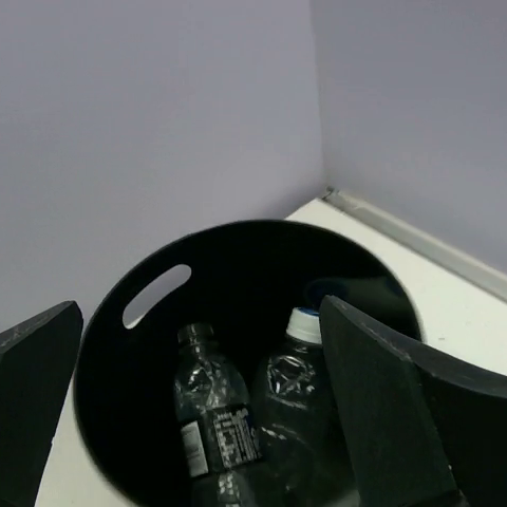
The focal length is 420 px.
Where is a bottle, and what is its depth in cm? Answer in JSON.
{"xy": [227, 467], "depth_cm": 25.5}
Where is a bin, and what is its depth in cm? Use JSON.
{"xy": [252, 268], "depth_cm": 31.8}
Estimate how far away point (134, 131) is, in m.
0.49
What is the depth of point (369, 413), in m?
0.10
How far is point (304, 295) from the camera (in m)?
0.32
